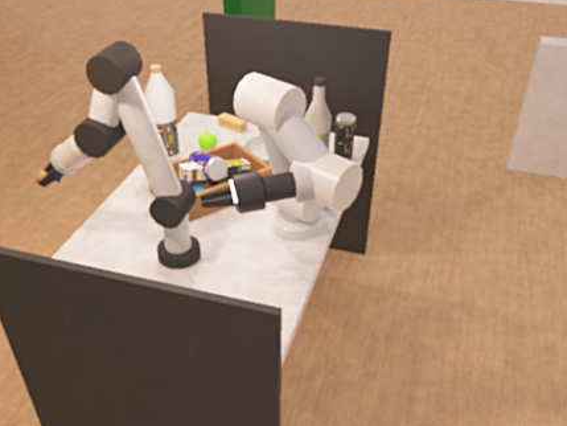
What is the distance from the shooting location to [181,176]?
1.69m

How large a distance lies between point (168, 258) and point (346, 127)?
702mm

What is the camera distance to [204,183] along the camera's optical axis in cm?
181.6

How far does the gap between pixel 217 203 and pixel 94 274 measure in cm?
29.0

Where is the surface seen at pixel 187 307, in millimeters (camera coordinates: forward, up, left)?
(1174, -184, 188)

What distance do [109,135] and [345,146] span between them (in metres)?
0.81

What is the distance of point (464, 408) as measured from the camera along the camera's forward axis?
195.7cm

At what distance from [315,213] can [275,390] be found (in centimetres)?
51.4

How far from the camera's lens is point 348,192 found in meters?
1.31

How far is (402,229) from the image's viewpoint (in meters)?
2.75

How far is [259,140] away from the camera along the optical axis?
1974 mm

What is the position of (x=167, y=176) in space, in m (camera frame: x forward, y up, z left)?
(1.382, 0.083, 0.264)

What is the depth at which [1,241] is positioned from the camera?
265.1cm

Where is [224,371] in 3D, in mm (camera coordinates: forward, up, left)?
(1252, -329, 124)

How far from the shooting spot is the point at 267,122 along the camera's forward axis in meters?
1.31

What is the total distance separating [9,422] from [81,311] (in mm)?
877

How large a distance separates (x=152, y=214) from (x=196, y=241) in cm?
15.5

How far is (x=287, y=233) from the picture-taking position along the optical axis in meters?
1.59
